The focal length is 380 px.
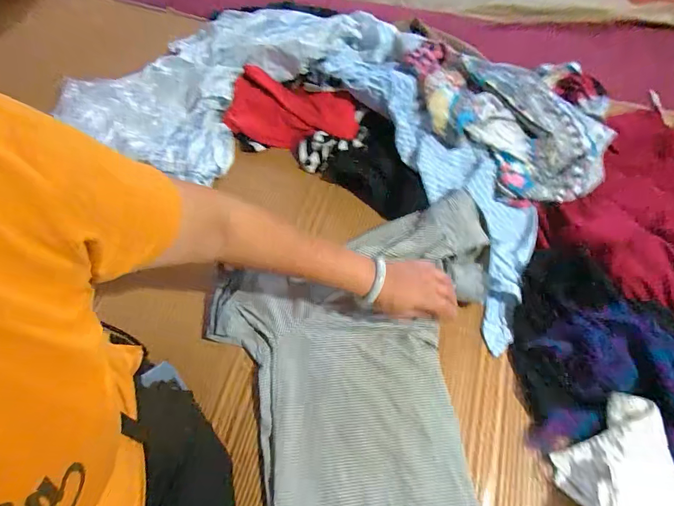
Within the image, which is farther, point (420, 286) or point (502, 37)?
point (502, 37)

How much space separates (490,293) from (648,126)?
539 mm

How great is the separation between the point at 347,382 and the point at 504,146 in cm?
50.5

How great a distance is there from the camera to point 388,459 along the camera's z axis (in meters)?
0.526

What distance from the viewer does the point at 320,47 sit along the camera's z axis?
0.783 meters

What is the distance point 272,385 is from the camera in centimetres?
55.7

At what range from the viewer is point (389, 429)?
54.3cm

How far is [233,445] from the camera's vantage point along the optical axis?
529 millimetres

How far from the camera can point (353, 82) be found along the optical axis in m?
0.728

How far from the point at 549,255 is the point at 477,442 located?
0.325m

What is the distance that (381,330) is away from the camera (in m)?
0.594

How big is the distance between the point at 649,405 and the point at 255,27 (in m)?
1.026

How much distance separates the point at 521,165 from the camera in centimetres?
67.4

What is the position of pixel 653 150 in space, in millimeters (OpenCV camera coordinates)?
(633, -205, 767)

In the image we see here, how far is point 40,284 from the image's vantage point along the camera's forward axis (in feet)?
0.731

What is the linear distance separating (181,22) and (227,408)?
0.980 m

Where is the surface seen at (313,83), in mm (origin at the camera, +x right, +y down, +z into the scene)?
(-49, -350, 793)

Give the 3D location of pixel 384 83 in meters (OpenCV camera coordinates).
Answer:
(0.089, -0.317, 0.716)

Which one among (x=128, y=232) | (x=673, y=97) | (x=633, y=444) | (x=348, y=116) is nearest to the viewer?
(x=128, y=232)

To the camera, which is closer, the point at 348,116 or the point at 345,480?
the point at 345,480

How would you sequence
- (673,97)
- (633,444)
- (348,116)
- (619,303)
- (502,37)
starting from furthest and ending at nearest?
(502,37) → (673,97) → (348,116) → (619,303) → (633,444)

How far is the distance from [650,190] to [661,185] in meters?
0.023

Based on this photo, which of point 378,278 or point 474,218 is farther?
point 474,218
